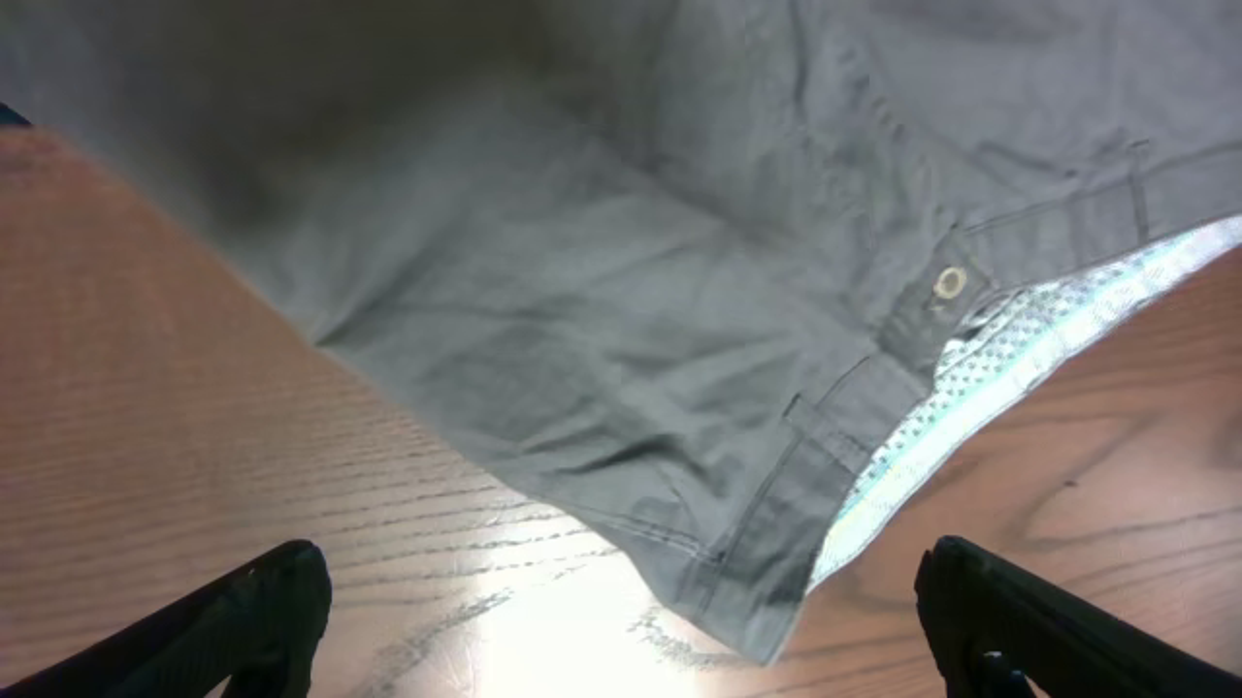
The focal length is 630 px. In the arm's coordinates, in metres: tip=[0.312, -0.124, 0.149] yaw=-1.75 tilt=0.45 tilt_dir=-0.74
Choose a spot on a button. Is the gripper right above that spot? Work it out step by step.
Button: at (951, 282)
Going straight down, the gripper lands at: (527, 410)
Error right in the picture ≈ 0.176 m
Error up in the picture ≈ 0.049 m
Picture right, in the arm's axes = (cos(yaw), sin(yaw)) = (cos(-1.75), sin(-1.75)) = (-0.178, -0.984)
Picture up, in the arm's axes = (-sin(yaw), cos(yaw)) = (0.984, -0.178)
Move = error right × picture right + error up × picture up = 0.176 × (-0.178, -0.984) + 0.049 × (0.984, -0.178) = (0.017, -0.182) m
Goal = tip + move = (0.312, -0.124) + (0.017, -0.182) = (0.329, -0.306) m
Length of the move = √(0.017² + (-0.182)²) = 0.183 m
Lined up (within 0.02 m)? 0.183 ≥ 0.02, so no
